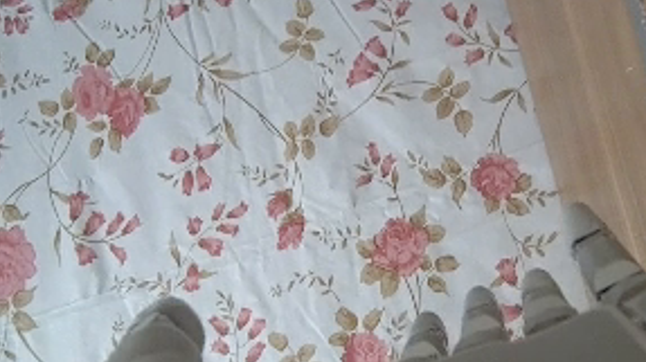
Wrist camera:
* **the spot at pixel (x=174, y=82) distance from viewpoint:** 24 inches
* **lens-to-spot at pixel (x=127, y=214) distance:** 24 inches
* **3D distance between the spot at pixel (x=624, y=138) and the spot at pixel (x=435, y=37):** 12 inches
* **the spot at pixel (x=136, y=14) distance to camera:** 26 inches
